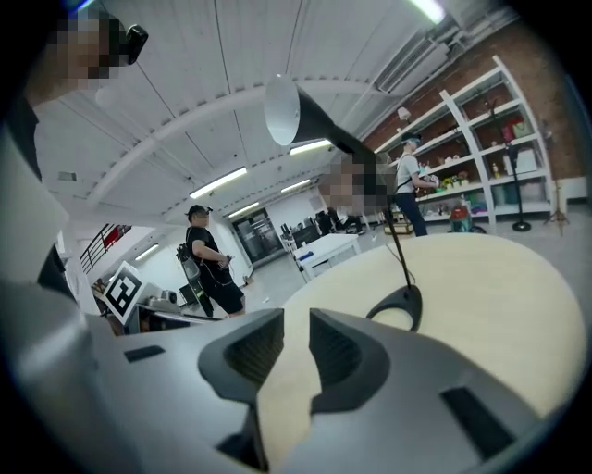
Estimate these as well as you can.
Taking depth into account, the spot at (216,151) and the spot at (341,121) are 278.3 cm apart.
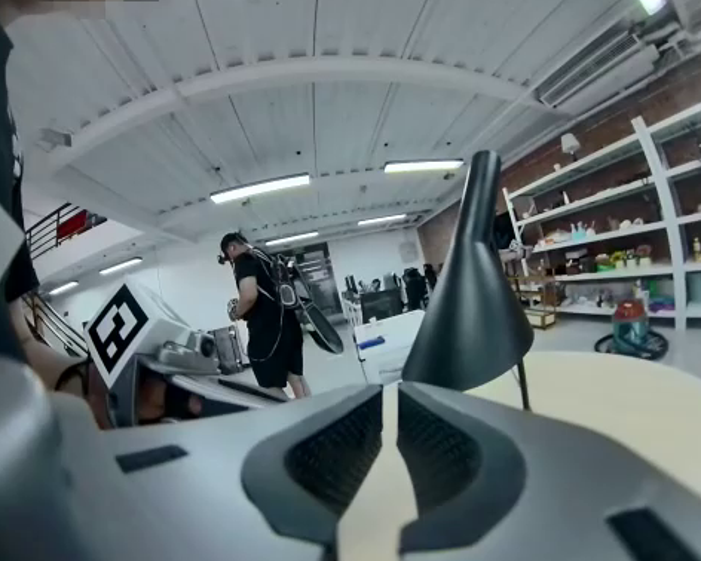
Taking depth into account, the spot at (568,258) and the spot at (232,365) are 578.2 cm apart.
